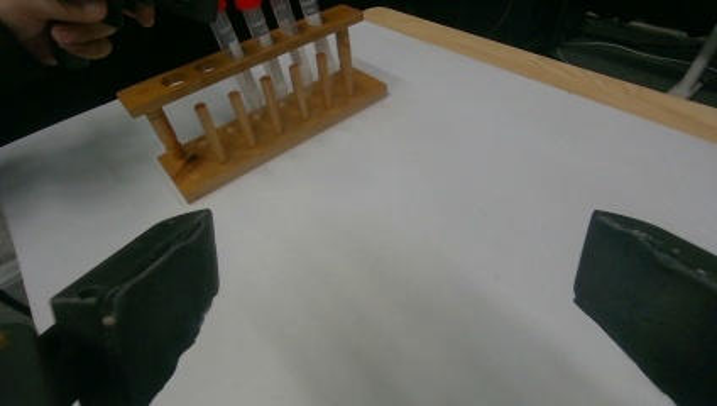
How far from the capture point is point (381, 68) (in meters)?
0.460

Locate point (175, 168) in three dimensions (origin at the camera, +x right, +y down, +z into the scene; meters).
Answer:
(-0.168, -0.033, 0.337)

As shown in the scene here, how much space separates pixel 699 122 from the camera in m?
0.369

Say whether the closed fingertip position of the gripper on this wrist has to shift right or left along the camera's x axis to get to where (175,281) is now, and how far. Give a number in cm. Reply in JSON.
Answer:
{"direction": "left", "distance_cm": 4.3}

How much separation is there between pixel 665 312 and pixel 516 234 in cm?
21.6

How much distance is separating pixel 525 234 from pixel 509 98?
18.3cm

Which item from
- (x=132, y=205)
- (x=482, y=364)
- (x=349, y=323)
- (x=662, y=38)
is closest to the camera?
(x=482, y=364)

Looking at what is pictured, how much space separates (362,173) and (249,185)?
10.4 cm

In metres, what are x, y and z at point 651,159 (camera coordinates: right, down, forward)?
(0.253, -0.038, 0.313)

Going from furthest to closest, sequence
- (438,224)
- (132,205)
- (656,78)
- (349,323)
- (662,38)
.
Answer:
(662,38) → (656,78) → (132,205) → (438,224) → (349,323)

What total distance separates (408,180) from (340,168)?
64mm

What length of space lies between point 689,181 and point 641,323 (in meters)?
0.309

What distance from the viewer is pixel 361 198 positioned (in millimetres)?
312

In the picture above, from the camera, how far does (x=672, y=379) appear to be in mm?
67

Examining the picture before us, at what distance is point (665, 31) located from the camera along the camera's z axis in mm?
1673

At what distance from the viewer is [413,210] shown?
0.298 meters

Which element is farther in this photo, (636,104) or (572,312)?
(636,104)

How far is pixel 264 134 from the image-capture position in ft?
1.176

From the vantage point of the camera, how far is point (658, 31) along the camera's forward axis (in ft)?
5.524

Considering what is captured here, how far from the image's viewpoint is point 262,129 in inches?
14.33

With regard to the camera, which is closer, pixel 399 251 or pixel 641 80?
pixel 399 251

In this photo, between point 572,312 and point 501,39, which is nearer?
point 572,312

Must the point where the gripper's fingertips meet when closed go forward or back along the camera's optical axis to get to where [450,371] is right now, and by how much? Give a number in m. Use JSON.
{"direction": "forward", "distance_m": 0.100}

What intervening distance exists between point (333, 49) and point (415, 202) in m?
0.307

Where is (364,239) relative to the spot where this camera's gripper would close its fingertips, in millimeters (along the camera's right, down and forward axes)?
(-4, 19, 170)

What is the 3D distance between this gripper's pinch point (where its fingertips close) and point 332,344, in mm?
144

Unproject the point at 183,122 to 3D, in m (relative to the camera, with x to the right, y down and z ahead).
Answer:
(-0.198, -0.093, 0.416)
